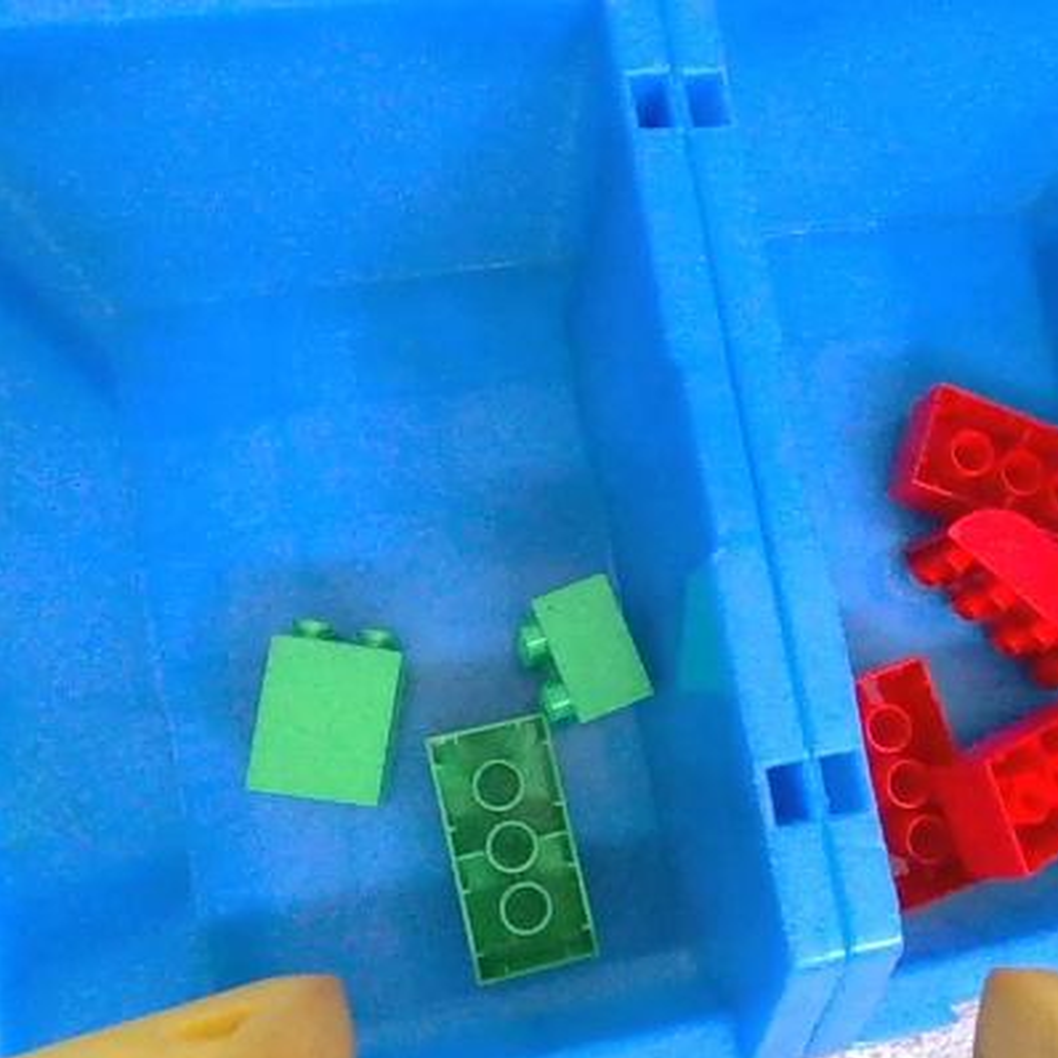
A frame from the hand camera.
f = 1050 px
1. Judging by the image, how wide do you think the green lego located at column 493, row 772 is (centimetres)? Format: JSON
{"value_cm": 3.0}
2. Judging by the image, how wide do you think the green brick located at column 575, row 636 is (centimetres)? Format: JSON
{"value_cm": 2.3}
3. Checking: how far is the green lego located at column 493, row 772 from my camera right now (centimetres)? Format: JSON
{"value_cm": 26.3}
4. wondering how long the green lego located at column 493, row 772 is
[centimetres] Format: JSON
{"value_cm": 6.1}
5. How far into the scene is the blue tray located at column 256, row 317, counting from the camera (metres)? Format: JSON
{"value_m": 0.292}
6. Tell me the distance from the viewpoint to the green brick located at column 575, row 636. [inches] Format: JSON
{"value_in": 9.8}
